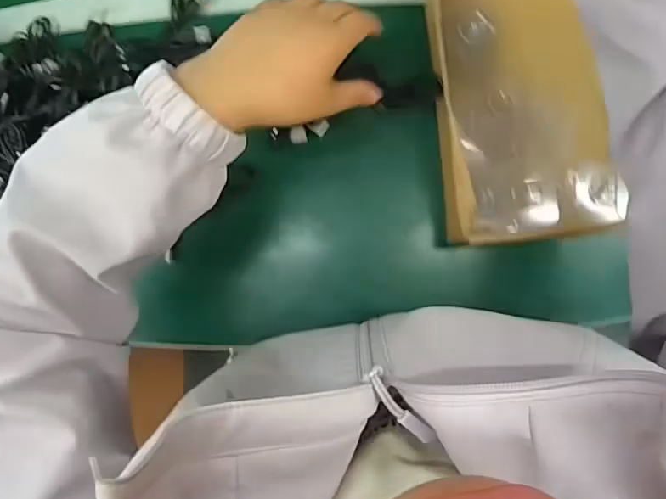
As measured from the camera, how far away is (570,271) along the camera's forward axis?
1.589ft

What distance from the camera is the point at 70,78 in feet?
1.203

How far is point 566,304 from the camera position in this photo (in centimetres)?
49.5

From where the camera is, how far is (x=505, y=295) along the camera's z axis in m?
0.477

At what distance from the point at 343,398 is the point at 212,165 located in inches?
5.28

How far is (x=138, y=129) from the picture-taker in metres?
0.236

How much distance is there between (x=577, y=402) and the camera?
17.3 centimetres

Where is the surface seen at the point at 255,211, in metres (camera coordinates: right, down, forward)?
(-0.064, -0.031, 0.431)

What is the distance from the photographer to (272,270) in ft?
1.446

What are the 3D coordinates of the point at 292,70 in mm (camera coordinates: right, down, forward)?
(-22, -98, 275)

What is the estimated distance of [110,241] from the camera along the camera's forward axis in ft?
0.781

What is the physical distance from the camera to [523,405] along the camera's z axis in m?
0.184

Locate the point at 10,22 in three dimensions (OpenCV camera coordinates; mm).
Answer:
(-340, -223, 430)
